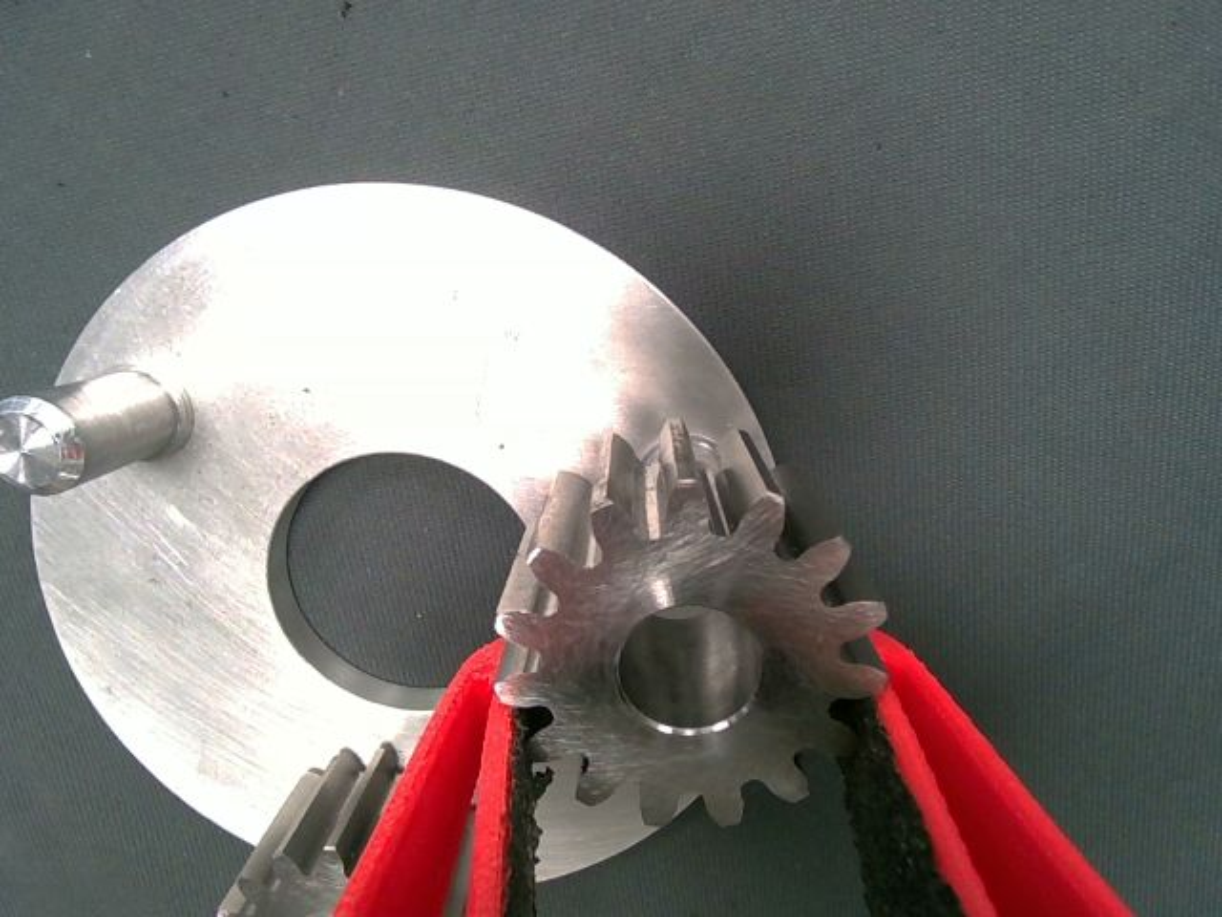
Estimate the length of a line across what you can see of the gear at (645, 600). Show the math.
Physical span ≈ 3.8 cm
Endpoints: (551, 502), (794, 755)
Apparent span = sqrt((794 - 551)^2 + (755 - 502)^2) = 351 px
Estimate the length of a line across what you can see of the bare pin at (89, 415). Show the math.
Physical span ≈ 1.4 cm
Endpoints: (81, 381), (103, 474)
Apparent span = sqrt((103 - 81)^2 + (474 - 381)^2) = 96 px
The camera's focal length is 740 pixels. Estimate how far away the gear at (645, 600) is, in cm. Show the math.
Depth = focal length * physical span / apparent span = 740 * 3.8 / 351 = 8.0 cm
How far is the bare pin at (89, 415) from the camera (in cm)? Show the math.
Depth = focal length * physical span / apparent span = 740 * 1.4 / 96 = 10.8 cm
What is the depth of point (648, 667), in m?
0.081
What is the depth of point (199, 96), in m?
0.117
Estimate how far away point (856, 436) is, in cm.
12.8
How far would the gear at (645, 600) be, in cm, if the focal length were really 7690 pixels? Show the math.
Depth = focal length * physical span / apparent span = 7690 * 3.8 / 351 = 83.3 cm
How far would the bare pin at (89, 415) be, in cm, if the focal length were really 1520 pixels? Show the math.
Depth = focal length * physical span / apparent span = 1520 * 1.4 / 96 = 22.2 cm
